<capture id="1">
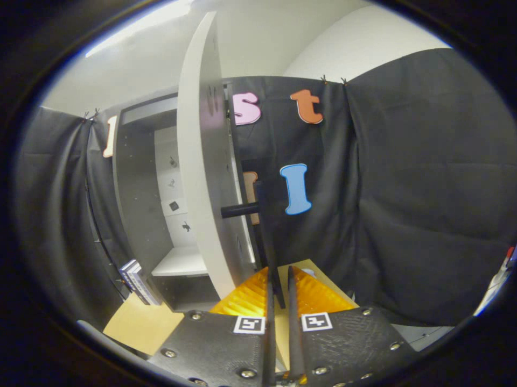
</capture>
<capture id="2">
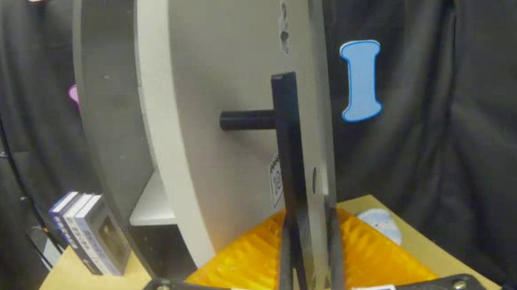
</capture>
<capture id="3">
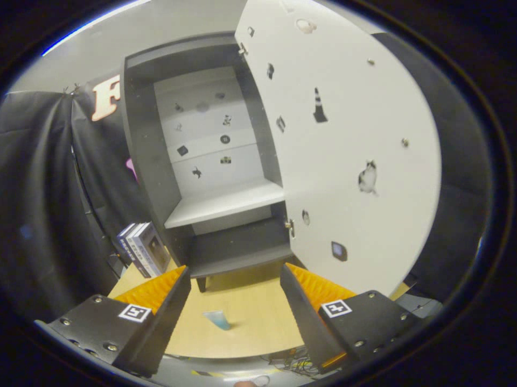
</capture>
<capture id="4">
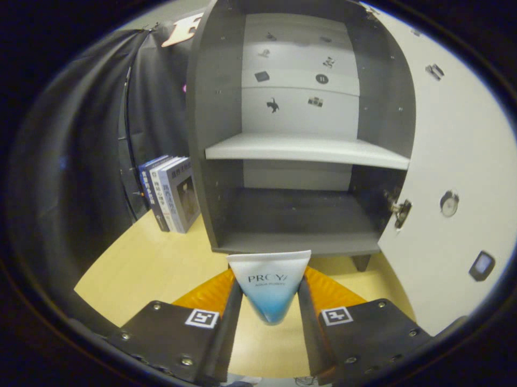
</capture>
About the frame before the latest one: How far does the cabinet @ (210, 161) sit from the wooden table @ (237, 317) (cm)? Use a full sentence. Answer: The 3D distance between the wooden table @ (237, 317) and the cabinet @ (210, 161) comes to 64.3 cm.
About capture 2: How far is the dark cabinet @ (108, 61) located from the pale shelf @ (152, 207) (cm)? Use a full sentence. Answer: The distance of the dark cabinet @ (108, 61) from the pale shelf @ (152, 207) is about 32.6 cm.
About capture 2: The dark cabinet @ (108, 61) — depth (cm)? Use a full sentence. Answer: The camera's distance to the dark cabinet @ (108, 61) comes out to 49.7 cm.
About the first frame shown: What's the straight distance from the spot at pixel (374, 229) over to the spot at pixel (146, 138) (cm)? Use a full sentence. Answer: The real-world distance between the spot at pixel (374, 229) and the spot at pixel (146, 138) is approximately 130.3 cm.
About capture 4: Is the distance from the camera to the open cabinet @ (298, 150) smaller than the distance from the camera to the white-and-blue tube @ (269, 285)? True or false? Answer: False
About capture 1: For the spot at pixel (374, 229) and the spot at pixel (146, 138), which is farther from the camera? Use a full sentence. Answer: Between the spot at pixel (374, 229) and the spot at pixel (146, 138), the object deeper in the scene is the spot at pixel (374, 229).
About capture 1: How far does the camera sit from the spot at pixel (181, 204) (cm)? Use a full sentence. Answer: The spot at pixel (181, 204) has a depth from the camera of 72.0 cm.
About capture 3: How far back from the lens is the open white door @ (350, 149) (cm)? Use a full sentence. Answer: The distance between the lens and the open white door @ (350, 149) is 21.4 cm.
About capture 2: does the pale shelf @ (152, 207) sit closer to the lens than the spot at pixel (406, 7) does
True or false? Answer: True
